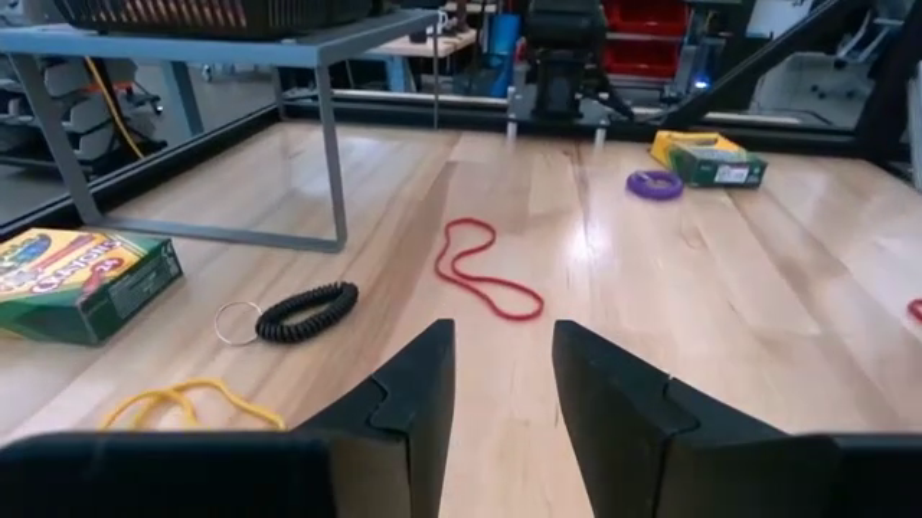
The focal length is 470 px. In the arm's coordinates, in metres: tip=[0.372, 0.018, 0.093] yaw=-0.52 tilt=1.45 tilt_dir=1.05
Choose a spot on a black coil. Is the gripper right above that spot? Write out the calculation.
Black coil: pixel (306, 311)
Going straight down, the gripper lands: below the picture
Offset right in the picture: about -0.105 m
Offset up in the picture: about 0.141 m
Picture right, in the arm's axes = (cos(yaw), sin(yaw)) = (cos(-0.52), sin(-0.52)) = (0.868, -0.497)
Picture up, in the arm's axes = (-sin(yaw), cos(yaw)) = (0.497, 0.868)
Move = offset right * picture right + offset up * picture up = -0.105 * (0.868, -0.497) + 0.141 * (0.497, 0.868) = (-0.021, 0.175) m
New position = tip + move = (0.372, 0.018) + (-0.021, 0.175) = (0.351, 0.193) m
Distance to move = sqrt((-0.021)^2 + 0.175^2) = 0.176 m
Lined up (within 0.02 m)? 0.176 >= 0.02, so no
